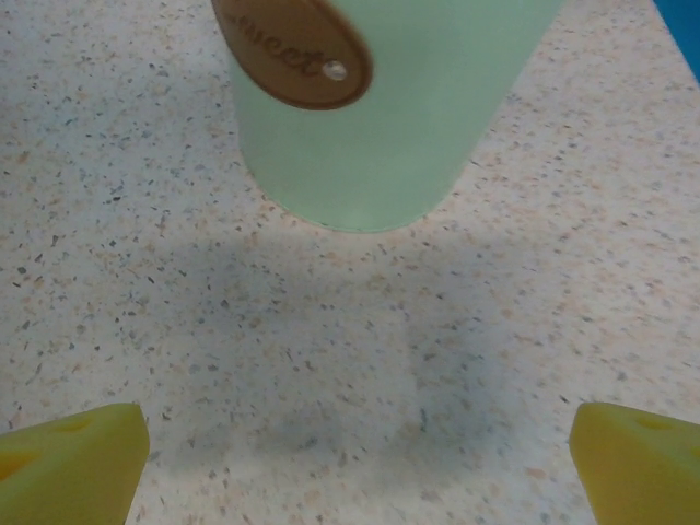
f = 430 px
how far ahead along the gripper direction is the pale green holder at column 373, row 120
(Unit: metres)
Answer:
0.055
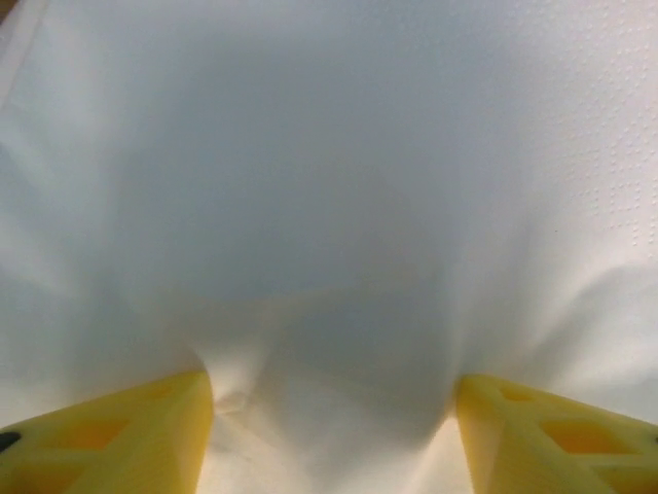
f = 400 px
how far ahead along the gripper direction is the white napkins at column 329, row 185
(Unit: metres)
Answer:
0.009
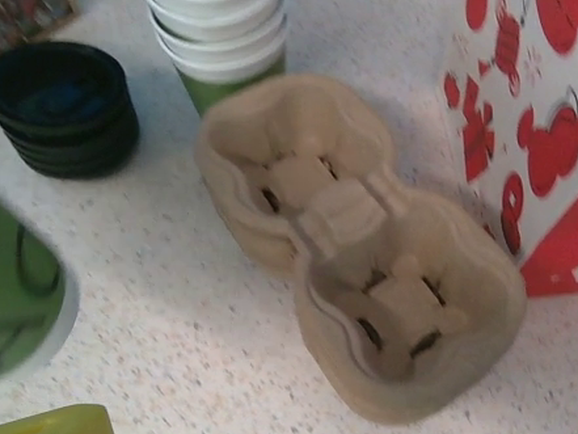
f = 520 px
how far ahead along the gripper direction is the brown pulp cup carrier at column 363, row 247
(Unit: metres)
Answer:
0.180
